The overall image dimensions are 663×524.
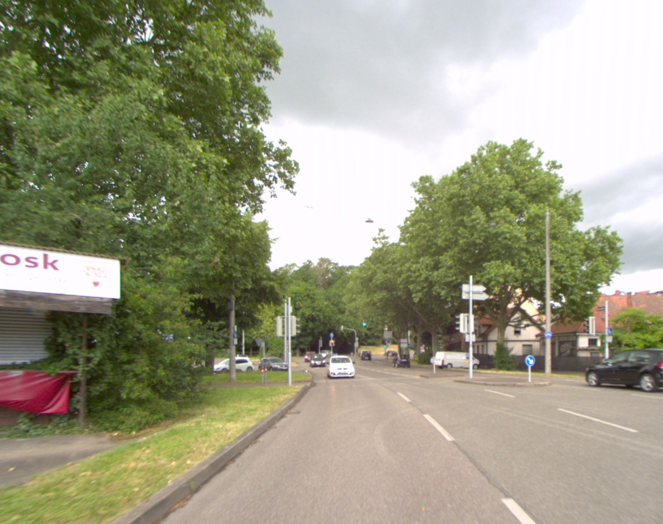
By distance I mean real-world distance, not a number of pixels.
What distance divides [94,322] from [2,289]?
1094 millimetres

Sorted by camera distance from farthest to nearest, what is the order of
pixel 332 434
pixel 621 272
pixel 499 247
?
pixel 621 272 → pixel 499 247 → pixel 332 434

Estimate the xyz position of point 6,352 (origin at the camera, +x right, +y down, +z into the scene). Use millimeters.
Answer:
(-5217, 1517, 7314)

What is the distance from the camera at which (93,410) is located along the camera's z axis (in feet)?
26.7

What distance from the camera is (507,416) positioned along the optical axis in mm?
8956

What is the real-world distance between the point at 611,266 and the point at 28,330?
1428 inches

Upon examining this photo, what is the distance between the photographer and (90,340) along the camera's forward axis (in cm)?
722

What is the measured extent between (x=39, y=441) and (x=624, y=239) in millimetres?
37827

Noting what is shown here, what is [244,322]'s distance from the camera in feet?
103

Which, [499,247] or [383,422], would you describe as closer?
[383,422]

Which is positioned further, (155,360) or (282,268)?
(282,268)

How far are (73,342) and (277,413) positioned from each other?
519 centimetres

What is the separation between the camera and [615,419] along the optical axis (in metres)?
8.03

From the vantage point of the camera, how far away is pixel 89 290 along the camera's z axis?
6628 millimetres

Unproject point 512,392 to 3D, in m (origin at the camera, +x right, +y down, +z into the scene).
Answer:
(6.60, 4.59, 14.05)

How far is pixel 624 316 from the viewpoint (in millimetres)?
25016

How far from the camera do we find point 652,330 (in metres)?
25.0

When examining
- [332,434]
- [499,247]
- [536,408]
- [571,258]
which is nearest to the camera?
[332,434]

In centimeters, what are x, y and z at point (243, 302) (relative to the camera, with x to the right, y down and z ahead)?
(-598, 299, 3059)

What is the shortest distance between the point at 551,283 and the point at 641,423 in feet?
68.4

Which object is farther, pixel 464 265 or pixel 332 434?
pixel 464 265

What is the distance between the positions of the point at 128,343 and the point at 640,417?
1076cm

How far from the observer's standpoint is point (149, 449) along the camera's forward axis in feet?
21.8
